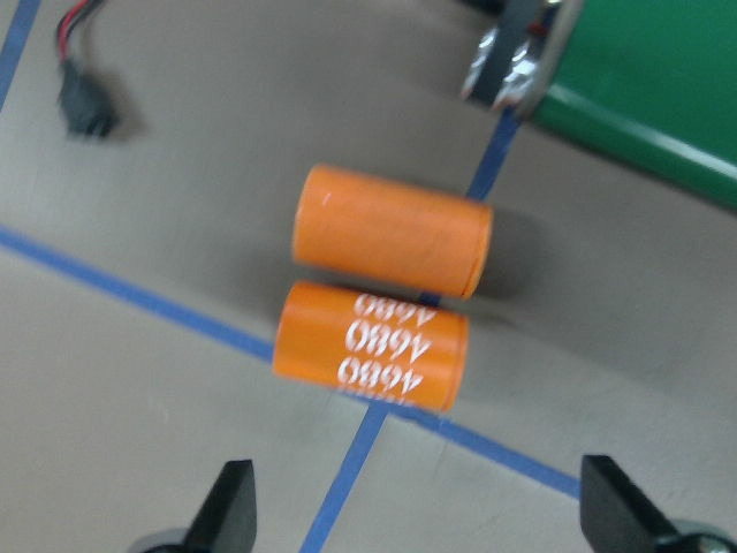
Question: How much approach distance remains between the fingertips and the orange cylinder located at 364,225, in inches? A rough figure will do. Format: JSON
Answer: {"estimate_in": 3}

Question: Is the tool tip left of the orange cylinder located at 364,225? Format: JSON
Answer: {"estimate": false}

